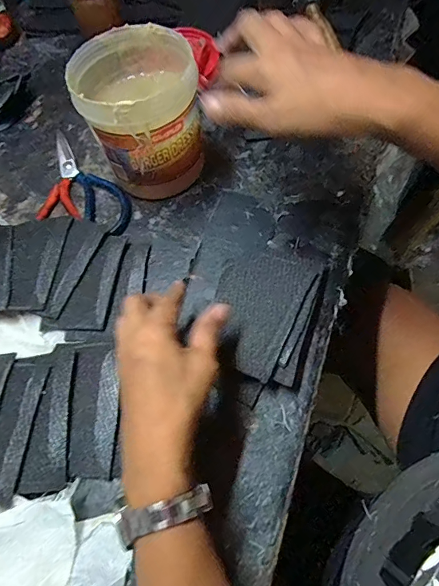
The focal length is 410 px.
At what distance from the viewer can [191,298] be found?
40.2 centimetres

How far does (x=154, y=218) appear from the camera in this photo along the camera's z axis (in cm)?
45.5

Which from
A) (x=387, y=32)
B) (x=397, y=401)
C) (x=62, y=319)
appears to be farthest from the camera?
(x=387, y=32)

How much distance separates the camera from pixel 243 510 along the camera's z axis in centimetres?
31.2

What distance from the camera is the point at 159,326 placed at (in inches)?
11.35

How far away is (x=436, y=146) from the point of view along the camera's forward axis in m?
0.26

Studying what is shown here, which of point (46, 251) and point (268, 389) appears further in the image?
point (46, 251)

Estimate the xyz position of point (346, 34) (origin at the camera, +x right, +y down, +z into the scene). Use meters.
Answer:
(0.172, -0.351, 0.559)

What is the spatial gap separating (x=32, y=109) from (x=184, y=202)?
0.920 feet

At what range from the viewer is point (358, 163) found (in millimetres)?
454

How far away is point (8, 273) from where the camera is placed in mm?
409

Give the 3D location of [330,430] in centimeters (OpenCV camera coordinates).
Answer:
(28.3, 35.0, 105.0)

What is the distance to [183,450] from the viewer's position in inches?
10.07

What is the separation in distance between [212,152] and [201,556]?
399mm

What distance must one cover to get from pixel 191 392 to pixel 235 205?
0.25 metres

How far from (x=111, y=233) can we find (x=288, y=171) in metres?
0.21

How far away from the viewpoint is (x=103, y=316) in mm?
387

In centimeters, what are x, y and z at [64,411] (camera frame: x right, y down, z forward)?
(-12.9, 9.9, 34.3)

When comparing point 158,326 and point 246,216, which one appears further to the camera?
point 246,216

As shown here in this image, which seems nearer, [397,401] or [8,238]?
[8,238]

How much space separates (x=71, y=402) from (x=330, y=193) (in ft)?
1.09

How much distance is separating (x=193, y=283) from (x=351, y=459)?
0.83m

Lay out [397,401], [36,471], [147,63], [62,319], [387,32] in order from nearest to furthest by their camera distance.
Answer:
[36,471] < [62,319] < [147,63] < [397,401] < [387,32]
